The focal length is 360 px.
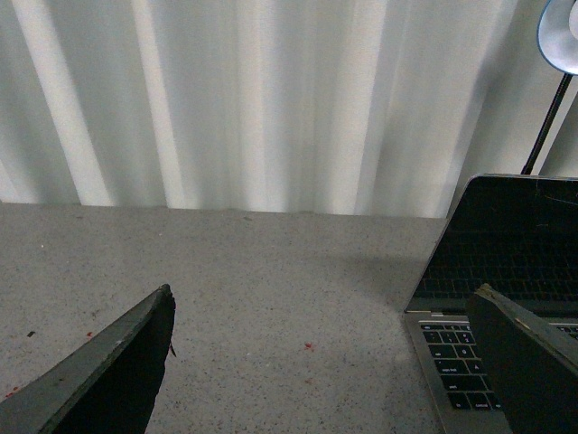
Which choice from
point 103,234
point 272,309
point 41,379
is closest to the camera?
point 41,379

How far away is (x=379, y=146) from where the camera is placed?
58.2cm

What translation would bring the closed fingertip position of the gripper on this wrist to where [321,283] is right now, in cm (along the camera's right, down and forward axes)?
(3.5, 6.1, 38.4)

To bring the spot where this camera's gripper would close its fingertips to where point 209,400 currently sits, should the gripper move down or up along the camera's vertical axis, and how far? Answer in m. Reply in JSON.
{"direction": "down", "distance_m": 0.144}

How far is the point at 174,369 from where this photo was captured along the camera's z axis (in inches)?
14.20

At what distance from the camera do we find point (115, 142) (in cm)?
59.2

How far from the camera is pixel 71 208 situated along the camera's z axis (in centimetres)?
62.0

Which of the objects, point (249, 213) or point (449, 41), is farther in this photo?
point (249, 213)

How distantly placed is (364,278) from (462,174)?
0.274 metres

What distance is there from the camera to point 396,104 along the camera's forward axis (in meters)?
0.552

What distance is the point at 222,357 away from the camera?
0.375 meters

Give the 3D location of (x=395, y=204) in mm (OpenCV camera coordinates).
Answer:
(192, -32, 649)

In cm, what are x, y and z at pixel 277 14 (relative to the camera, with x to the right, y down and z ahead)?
(-1.5, -27.7, 47.5)

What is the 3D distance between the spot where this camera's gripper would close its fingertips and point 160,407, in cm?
29.6

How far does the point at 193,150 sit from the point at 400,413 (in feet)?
1.539

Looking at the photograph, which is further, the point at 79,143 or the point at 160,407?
the point at 79,143

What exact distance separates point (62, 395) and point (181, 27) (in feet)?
1.752

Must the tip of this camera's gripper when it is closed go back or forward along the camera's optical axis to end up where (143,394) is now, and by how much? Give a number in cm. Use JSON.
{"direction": "back", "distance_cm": 1.9}

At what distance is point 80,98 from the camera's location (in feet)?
1.742

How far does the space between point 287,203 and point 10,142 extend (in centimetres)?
46.3

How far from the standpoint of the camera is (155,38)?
48.0 centimetres

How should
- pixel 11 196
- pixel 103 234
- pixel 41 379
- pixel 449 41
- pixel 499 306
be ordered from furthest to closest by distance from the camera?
pixel 11 196
pixel 103 234
pixel 449 41
pixel 499 306
pixel 41 379

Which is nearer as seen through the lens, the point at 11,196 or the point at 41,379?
the point at 41,379

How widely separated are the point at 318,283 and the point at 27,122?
53.0cm

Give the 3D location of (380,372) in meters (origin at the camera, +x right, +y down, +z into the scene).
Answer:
(0.095, 0.154, 0.370)

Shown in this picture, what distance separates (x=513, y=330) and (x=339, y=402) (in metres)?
0.295

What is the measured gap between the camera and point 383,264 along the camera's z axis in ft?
1.732
